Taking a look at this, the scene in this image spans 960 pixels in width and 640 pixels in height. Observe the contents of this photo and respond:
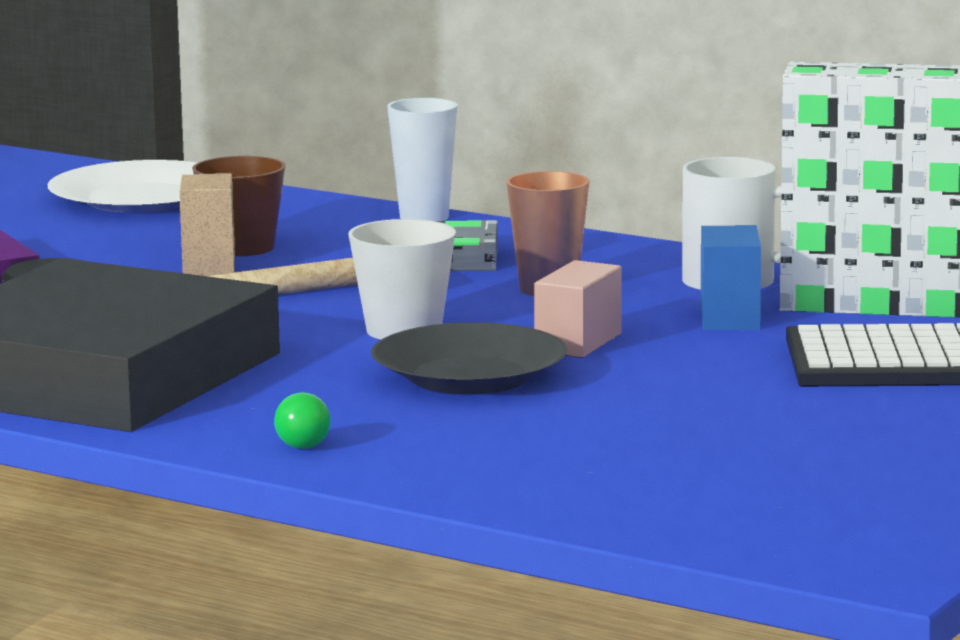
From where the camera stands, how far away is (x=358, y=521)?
2.287m

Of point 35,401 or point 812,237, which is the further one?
point 812,237

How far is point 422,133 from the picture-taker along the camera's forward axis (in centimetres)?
301.8

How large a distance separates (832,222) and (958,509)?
1.683 feet

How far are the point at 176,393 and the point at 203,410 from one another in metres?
0.026

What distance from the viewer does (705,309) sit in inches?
105.76

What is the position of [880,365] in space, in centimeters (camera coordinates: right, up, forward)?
(32.3, -3.7, 253.6)

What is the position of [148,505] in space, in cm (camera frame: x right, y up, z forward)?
(-43.8, -24.5, 415.4)

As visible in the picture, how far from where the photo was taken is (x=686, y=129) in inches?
205.42

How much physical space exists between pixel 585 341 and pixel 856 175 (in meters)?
0.286

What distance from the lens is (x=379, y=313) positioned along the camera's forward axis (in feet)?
8.749

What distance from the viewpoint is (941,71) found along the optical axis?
2.692 metres

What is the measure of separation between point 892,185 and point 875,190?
15mm

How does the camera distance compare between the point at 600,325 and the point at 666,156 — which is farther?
the point at 666,156

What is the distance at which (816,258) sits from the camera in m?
2.725

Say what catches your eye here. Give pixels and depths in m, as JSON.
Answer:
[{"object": "cup", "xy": [402, 273], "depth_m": 2.644}]

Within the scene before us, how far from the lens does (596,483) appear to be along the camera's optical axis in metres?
2.315

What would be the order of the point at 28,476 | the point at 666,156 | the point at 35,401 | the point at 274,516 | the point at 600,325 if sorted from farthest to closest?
the point at 666,156 > the point at 28,476 > the point at 600,325 > the point at 35,401 > the point at 274,516
